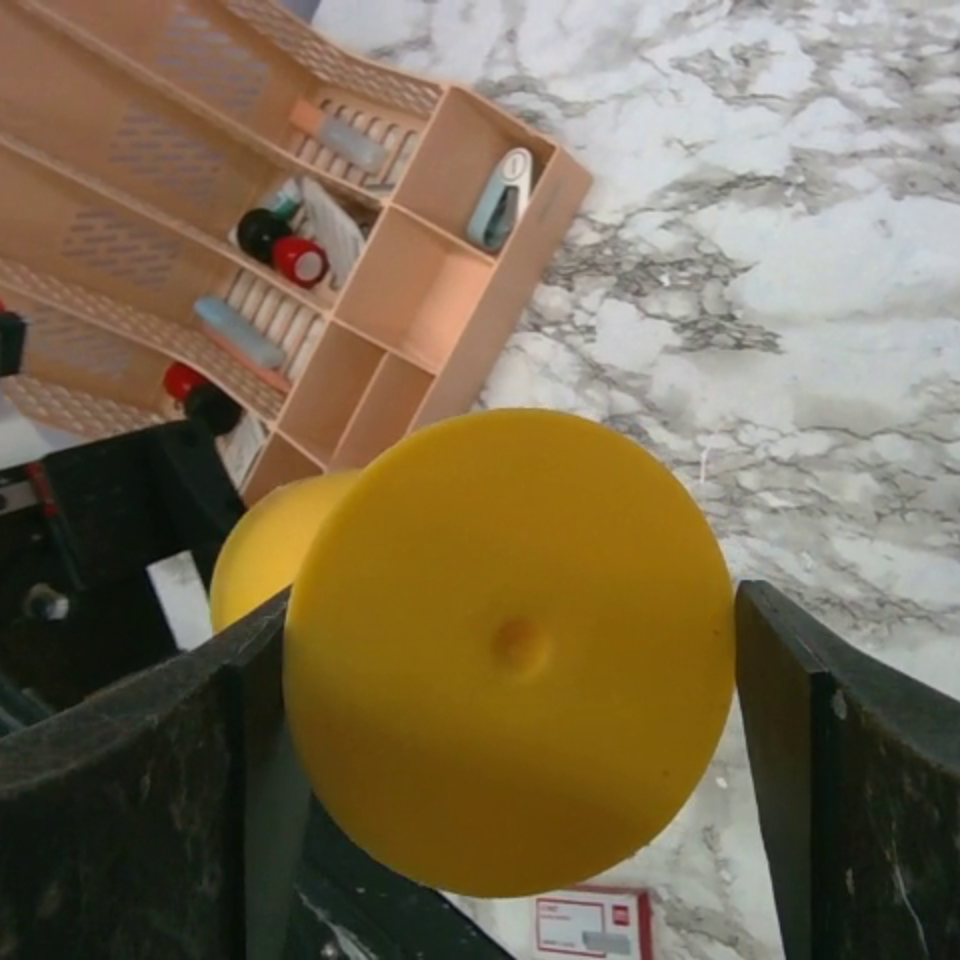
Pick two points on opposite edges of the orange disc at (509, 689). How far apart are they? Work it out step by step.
Actual size ≈ 7.0 cm
Edge pixels: (509, 411), (509, 895)
Size in the image = 895 − 411 = 484 px
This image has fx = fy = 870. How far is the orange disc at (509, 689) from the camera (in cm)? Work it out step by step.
Distance from the camera = focal length × actual size / size in the image = 870 × 7.0 / 484 = 12.6 cm
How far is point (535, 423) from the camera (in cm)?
13.1
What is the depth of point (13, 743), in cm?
8.1
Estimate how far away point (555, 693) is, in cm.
12.8
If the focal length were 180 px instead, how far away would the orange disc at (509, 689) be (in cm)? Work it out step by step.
Distance from the camera = focal length × actual size / size in the image = 180 × 7.0 / 484 = 2.6 cm
